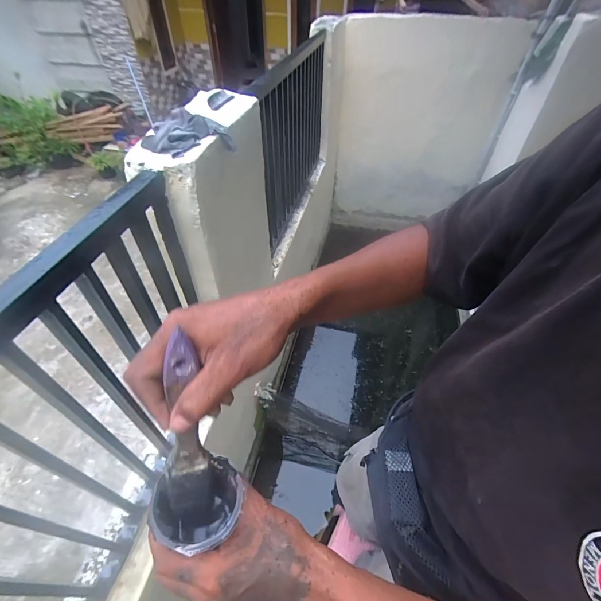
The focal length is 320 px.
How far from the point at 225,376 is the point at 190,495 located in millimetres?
123

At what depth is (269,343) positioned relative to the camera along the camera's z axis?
230mm

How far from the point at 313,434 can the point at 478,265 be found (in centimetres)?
147.0

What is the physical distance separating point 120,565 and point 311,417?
0.921m

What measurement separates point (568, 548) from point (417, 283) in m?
0.236

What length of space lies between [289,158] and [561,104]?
1.218m

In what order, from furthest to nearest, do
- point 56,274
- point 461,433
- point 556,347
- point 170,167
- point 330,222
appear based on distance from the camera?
point 330,222 > point 170,167 > point 56,274 > point 461,433 > point 556,347

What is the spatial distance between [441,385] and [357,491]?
1.816ft

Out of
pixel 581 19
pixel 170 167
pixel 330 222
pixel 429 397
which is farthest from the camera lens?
pixel 330 222

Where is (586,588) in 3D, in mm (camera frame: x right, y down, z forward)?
(169, 170, 191)

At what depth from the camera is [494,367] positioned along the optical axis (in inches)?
10.42

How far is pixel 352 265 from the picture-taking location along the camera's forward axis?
312mm

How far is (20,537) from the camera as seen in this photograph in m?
1.787

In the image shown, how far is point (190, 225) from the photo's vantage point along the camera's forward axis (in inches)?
24.88

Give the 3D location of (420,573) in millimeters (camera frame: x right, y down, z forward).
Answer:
(121, 276, 327)

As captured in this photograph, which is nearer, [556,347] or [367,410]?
[556,347]

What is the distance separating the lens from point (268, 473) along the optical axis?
162.0 centimetres

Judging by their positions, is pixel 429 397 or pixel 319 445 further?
pixel 319 445

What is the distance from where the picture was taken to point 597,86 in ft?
4.340

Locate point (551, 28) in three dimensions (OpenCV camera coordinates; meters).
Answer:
(1.146, -1.240, 1.478)

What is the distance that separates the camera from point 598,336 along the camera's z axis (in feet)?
0.613

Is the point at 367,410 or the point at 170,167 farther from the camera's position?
the point at 367,410

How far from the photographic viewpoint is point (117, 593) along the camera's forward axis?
2.086 ft
